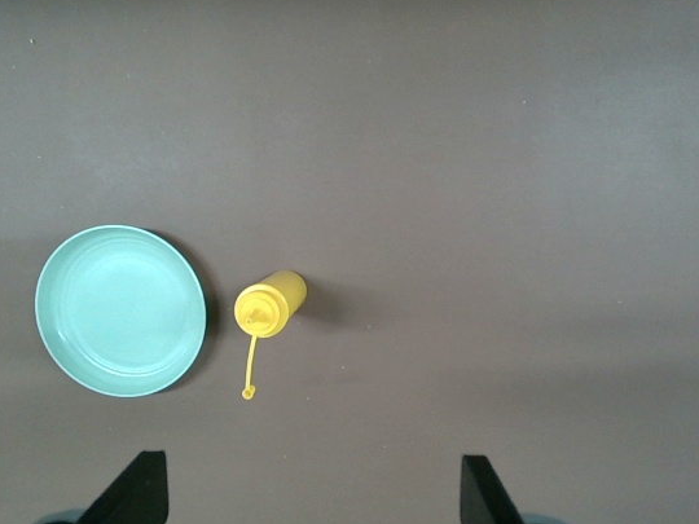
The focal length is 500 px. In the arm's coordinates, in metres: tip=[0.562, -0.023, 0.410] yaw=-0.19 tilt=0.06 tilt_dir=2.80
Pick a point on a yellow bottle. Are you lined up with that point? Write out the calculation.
Yellow bottle: at (273, 302)
Spot straight below the gripper: (359, 296)
Offset right in the picture ~ -0.068 m
Offset up in the picture ~ 0.015 m
Picture right, in the arm's axes = (cos(yaw), sin(yaw)) = (cos(-0.19), sin(-0.19)) = (0.982, -0.189)
Picture up, in the arm's axes = (-sin(yaw), cos(yaw)) = (0.189, 0.982)
Move = offset right * picture right + offset up * picture up = -0.068 * (0.982, -0.189) + 0.015 * (0.189, 0.982) = (-0.064, 0.028) m
Target = tip + move = (0.562, -0.023) + (-0.064, 0.028) = (0.498, 0.005) m
Distance to move = sqrt((-0.064)**2 + 0.028**2) = 0.070 m
Lined up (within 0.02 m)? 0.070 >= 0.02, so no
